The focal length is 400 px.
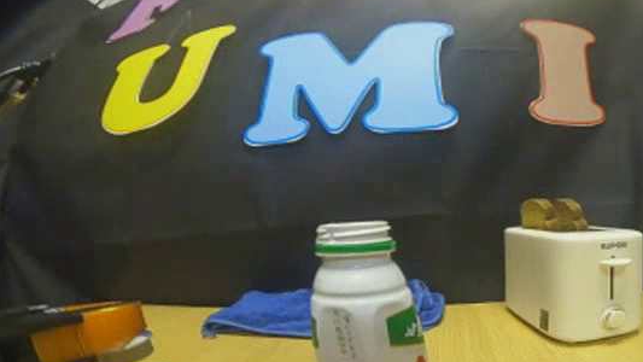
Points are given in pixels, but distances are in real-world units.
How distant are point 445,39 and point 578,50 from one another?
243 mm

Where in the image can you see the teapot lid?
(124,349)

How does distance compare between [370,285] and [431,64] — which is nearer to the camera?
[370,285]

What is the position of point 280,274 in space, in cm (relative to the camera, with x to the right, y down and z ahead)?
(-7.9, 18.0, 67.2)

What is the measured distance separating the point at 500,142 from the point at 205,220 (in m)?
0.547

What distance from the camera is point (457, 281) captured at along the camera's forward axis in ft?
1.885

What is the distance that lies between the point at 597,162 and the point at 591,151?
0.024 meters

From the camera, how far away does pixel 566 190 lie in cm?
53.7

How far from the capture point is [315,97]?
2.240 feet

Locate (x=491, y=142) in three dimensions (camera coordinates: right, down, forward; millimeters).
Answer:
(268, -77, 581)

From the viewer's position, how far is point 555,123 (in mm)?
556

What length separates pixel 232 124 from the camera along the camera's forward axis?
2.412ft

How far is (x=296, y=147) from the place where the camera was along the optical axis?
2.240 feet

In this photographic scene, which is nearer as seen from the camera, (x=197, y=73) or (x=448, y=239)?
(x=448, y=239)

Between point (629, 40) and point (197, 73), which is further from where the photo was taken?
point (197, 73)

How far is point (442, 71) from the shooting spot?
2.039 feet

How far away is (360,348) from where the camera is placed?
15.5cm

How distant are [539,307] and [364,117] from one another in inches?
17.33

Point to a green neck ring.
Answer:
(350, 249)
